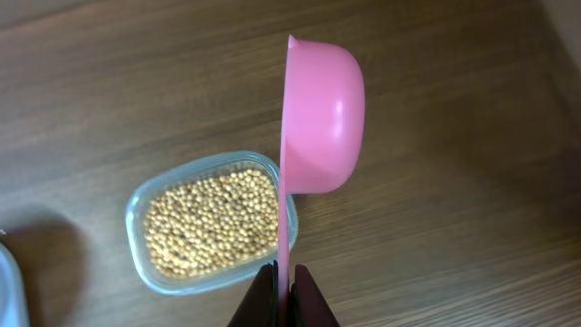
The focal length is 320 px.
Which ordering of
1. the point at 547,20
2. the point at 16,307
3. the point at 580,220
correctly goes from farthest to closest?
1. the point at 547,20
2. the point at 580,220
3. the point at 16,307

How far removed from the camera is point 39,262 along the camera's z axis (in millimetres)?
372

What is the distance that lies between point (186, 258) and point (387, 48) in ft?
1.150

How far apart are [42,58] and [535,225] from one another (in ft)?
2.156

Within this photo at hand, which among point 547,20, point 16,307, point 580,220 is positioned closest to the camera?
point 16,307

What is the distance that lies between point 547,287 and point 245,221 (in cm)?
34.2

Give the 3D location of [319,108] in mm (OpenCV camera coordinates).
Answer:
(10, -20, 118)

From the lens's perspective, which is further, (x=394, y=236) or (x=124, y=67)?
(x=124, y=67)

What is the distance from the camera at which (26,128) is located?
40.6 centimetres

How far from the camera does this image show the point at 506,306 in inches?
14.01

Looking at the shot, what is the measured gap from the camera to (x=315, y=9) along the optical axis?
1.418 ft

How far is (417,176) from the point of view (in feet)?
1.266

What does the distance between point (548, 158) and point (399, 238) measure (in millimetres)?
206

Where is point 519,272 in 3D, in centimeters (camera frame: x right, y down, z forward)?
(25.7, 12.3, 36.3)

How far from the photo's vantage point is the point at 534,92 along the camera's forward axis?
1.327ft

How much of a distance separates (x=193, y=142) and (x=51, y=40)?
254mm

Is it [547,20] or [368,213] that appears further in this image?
[547,20]

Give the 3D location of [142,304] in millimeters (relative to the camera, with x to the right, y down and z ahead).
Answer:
(-169, 161, 361)

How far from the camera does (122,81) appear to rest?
1.366 ft

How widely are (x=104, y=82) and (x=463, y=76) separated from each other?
1.523 feet

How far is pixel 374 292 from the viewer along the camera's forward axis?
36.1 centimetres

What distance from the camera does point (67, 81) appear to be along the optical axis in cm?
41.8

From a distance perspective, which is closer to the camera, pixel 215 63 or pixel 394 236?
pixel 394 236
